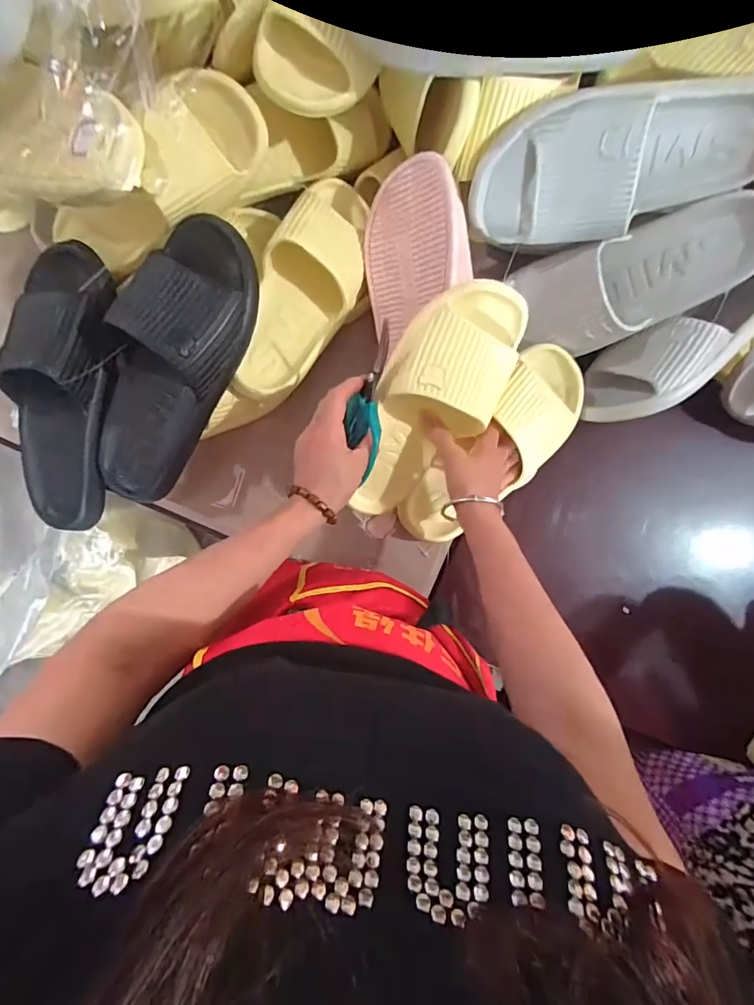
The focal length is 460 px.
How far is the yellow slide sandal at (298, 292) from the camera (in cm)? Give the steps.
Edges: (335, 178), (280, 402)
True size ≈ 24.0 cm
Size in pixels = √((335 - 280)² + (402 - 178)²) = 231 px
Depth = focal length · true size / size in pixels = 460 · 24.0 / 231 = 47.8 cm
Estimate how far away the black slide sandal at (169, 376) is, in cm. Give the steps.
Edges: (233, 227), (104, 485)
True size ≈ 28.1 cm
Size in pixels = √((233 - 104)² + (485 - 227)²) = 288 px
Depth = focal length · true size / size in pixels = 460 · 28.1 / 288 = 44.9 cm
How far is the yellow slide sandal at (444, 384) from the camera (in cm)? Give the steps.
Edges: (489, 280), (378, 515)
True size ≈ 25.2 cm
Size in pixels = √((489 - 378)² + (515 - 280)²) = 260 px
Depth = focal length · true size / size in pixels = 460 · 25.2 / 260 = 44.6 cm
